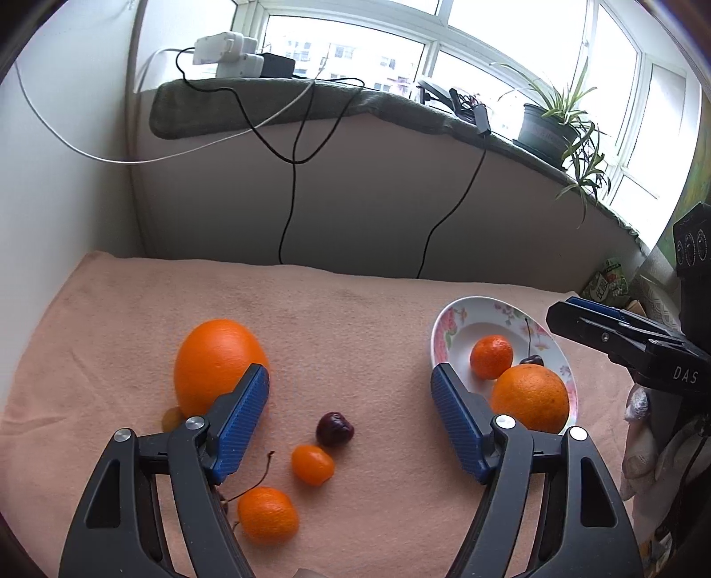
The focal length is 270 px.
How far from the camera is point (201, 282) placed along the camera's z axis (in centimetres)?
24.4

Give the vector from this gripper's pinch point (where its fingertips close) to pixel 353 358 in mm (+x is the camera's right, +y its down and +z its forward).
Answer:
(2, 17, 93)

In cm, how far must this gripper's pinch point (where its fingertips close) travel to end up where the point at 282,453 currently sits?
8.6

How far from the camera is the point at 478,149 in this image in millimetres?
350

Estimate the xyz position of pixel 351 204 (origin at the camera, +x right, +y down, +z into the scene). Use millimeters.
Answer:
(2, -134, 386)

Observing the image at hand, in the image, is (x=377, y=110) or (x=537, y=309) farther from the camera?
(x=537, y=309)

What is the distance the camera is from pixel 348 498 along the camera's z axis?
0.460ft

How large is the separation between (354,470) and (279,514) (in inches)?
2.57

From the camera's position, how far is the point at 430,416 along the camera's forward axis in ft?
0.643

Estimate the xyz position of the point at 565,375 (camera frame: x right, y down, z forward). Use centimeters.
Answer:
(22.7, 8.5, 21.4)

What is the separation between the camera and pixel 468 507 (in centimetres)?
13.9

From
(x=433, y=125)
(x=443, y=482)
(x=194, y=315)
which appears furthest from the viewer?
(x=433, y=125)

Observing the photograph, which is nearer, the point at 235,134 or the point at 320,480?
the point at 320,480

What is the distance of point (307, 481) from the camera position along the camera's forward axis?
0.135m

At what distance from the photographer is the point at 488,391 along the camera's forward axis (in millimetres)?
216

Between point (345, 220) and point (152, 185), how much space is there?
0.315 m

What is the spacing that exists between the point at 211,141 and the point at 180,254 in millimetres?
206

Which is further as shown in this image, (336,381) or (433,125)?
(433,125)

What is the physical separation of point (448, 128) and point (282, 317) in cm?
33.5

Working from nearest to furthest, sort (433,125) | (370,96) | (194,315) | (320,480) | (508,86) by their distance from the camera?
(320,480)
(194,315)
(370,96)
(433,125)
(508,86)

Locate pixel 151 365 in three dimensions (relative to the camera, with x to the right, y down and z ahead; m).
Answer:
(-0.158, 0.056, 0.170)

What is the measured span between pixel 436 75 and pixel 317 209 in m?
1.012

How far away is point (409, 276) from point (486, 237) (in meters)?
0.171

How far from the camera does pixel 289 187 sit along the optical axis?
35.5cm

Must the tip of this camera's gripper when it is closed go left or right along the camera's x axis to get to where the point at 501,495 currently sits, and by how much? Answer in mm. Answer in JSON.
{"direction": "right", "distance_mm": 35}

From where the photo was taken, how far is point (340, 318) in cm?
25.2

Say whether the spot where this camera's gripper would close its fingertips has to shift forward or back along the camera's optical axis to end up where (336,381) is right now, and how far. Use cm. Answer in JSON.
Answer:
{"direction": "forward", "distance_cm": 7.3}
